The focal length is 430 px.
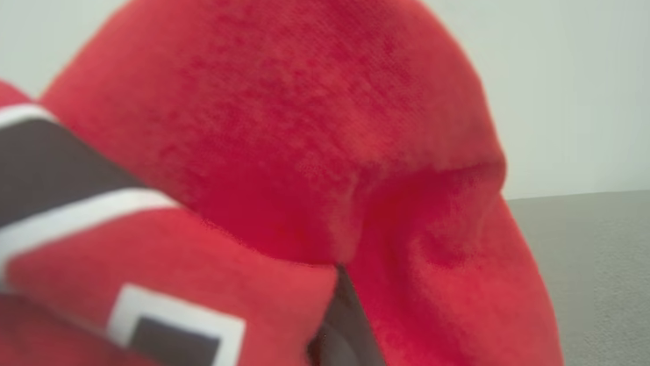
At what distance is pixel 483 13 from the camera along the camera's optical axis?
637mm

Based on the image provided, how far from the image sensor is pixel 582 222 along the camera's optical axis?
1.966 ft

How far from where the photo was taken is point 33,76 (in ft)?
1.684

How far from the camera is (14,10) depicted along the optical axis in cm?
48.8

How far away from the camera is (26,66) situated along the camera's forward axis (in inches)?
19.93

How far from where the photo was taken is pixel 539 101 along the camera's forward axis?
70.3 cm

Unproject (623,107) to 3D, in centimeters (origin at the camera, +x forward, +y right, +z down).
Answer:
(73.9, 50.6, -12.8)

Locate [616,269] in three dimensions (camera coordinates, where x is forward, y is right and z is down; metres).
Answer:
(0.463, 0.322, 0.094)

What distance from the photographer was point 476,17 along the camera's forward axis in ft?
2.091

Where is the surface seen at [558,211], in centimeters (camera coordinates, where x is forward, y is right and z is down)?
(65.2, 35.6, 4.3)

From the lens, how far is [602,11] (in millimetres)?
679

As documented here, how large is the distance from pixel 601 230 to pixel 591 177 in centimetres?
23.3

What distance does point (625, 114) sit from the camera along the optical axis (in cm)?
74.5

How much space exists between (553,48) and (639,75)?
18.0 cm
